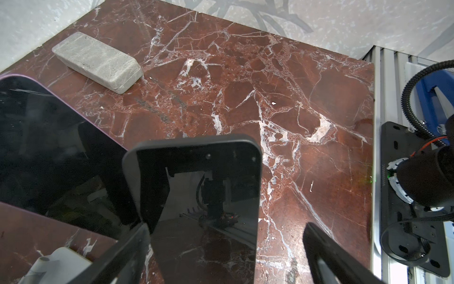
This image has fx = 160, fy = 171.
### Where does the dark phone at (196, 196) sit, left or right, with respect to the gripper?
Left

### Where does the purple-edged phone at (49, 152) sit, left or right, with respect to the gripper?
Left

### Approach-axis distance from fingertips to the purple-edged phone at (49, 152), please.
39 millimeters

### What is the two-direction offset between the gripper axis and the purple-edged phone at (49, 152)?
Left by 131 millimeters; up by 28 millimeters

